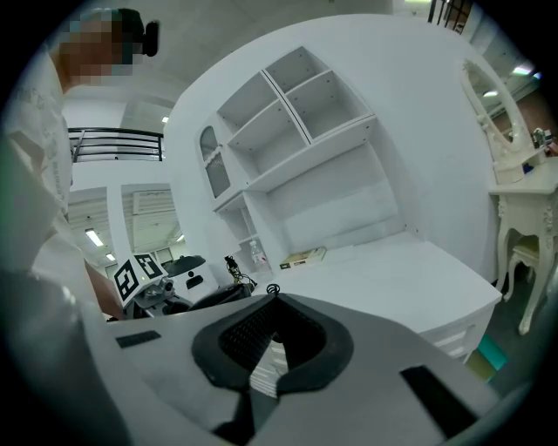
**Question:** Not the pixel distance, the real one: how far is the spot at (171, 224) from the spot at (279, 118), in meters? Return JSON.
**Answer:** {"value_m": 3.99}

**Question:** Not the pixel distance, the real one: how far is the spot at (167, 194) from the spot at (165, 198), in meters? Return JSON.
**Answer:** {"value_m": 0.15}

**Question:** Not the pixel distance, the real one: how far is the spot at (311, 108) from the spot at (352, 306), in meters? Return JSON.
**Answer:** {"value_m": 0.93}

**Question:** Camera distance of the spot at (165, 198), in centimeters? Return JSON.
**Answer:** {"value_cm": 218}

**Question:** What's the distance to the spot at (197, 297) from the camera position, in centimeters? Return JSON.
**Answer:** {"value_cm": 93}

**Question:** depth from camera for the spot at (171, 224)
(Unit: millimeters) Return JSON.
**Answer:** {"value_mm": 3108}

